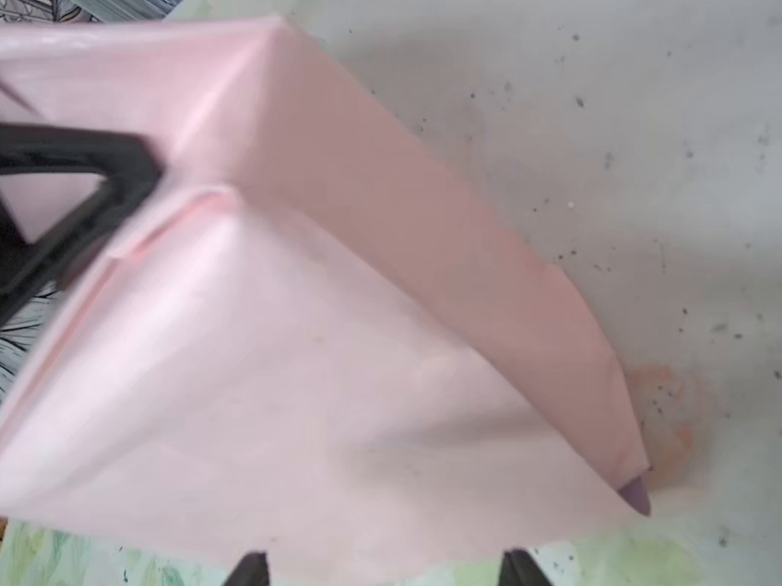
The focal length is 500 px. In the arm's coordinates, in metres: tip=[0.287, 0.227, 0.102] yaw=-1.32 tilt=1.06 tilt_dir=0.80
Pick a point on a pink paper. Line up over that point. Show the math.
Pink paper: at (321, 378)
Going straight down, the gripper lands at: (581, 548)
Gap right in the picture: about -0.006 m
Gap up in the picture: about 0.036 m
Picture right, in the arm's axes = (cos(yaw), sin(yaw)) = (cos(-1.32), sin(-1.32)) = (0.248, -0.969)
Picture up, in the arm's axes = (-sin(yaw), cos(yaw)) = (0.969, 0.248)
Move = gap right * picture right + gap up * picture up = -0.006 * (0.248, -0.969) + 0.036 * (0.969, 0.248) = (0.033, 0.015) m
Target = tip + move = (0.287, 0.227) + (0.033, 0.015) = (0.320, 0.242) m
Length of the move = sqrt(0.033^2 + 0.015^2) = 0.036 m
Lined up before moving (within 0.02 m)? 0.036 >= 0.02, so no
